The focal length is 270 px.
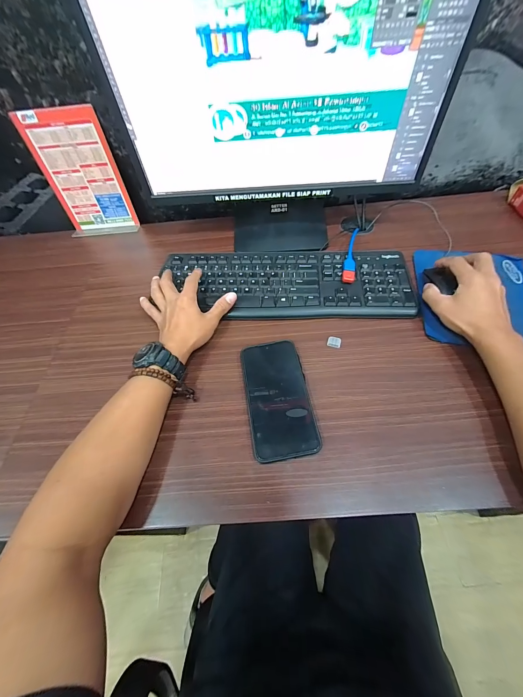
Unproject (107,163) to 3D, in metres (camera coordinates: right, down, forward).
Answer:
(-0.309, -0.370, 0.539)

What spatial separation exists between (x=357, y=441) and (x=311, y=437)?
57 millimetres

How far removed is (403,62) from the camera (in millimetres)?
363

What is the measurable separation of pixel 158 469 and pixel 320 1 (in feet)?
1.959

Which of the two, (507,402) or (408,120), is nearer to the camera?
(507,402)

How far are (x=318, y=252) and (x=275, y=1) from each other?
12.14 inches

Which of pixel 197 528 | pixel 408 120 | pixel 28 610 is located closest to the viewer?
pixel 28 610

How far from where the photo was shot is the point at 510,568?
80.0cm

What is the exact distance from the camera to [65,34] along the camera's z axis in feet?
1.342

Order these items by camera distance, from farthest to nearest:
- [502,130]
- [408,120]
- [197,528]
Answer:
[197,528] > [502,130] > [408,120]

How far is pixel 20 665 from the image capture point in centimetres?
17.4

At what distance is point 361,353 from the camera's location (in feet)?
1.274

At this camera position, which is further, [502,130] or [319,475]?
[502,130]

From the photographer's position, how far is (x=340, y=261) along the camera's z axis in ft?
1.562

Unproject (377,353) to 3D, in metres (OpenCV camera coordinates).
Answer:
(0.167, 0.007, 0.386)

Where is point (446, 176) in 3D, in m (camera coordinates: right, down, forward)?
(0.416, -0.388, 0.606)

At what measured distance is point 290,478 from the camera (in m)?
0.307

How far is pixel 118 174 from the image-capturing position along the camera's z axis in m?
0.559

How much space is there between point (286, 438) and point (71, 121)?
0.665 m

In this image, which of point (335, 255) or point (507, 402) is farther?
point (335, 255)

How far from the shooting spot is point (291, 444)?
31.9 centimetres

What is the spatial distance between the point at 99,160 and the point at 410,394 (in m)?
0.697

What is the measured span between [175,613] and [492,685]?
0.894 meters
